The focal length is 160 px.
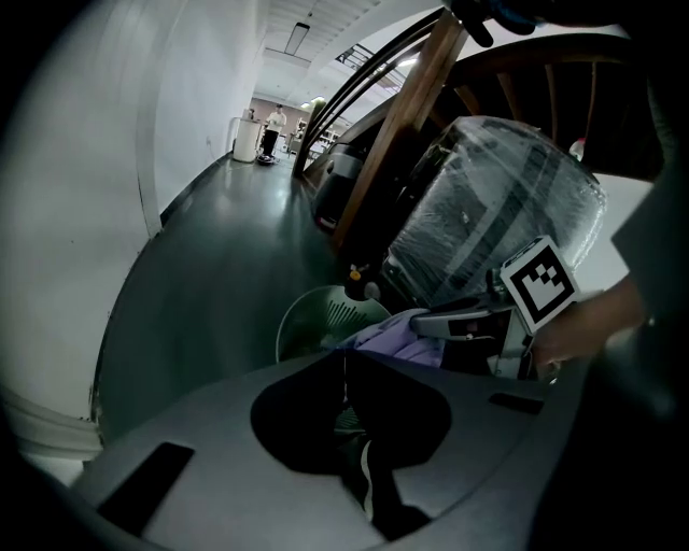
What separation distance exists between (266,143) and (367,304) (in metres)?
4.941

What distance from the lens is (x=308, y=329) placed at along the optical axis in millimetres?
557

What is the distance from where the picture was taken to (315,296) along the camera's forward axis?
44.1 cm

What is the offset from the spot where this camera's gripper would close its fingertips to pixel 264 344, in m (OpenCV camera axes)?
(-0.285, 0.207, 0.413)

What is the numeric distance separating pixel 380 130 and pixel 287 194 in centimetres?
127.9

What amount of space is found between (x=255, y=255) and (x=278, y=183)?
156.7 cm

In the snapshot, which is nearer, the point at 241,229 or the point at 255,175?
the point at 241,229

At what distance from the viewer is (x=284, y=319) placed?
31.9 centimetres

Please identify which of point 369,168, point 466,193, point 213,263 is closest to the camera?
point 466,193

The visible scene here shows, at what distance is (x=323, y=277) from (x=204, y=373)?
706mm

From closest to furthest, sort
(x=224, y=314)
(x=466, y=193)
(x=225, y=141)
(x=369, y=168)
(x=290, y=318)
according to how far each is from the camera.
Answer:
(x=290, y=318) < (x=466, y=193) < (x=224, y=314) < (x=369, y=168) < (x=225, y=141)

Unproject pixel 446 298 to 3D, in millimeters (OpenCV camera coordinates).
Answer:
(384, 96, 534)

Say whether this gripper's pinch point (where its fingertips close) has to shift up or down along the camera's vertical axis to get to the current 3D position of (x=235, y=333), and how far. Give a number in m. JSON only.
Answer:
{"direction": "down", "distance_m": 0.165}

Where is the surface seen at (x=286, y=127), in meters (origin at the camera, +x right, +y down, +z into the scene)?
(-1.795, -4.771, 4.131)

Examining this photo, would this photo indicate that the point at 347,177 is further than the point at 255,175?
No

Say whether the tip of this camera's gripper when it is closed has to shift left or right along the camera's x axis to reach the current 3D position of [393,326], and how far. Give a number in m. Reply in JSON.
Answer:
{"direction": "right", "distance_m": 0.071}

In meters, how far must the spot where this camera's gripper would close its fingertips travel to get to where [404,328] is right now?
0.137

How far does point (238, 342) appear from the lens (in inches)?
19.18

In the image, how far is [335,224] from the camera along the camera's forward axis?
1.348 metres

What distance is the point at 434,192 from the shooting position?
1.817ft

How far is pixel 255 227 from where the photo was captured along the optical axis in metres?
1.018

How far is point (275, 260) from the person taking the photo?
86.0 centimetres

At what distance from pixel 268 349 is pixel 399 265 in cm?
63.2

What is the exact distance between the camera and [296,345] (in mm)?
543

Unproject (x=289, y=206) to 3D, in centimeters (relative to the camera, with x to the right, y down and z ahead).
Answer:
(-51.3, -65.0, 148.1)

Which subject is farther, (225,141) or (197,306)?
(225,141)

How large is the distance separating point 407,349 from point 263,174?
8.698 ft
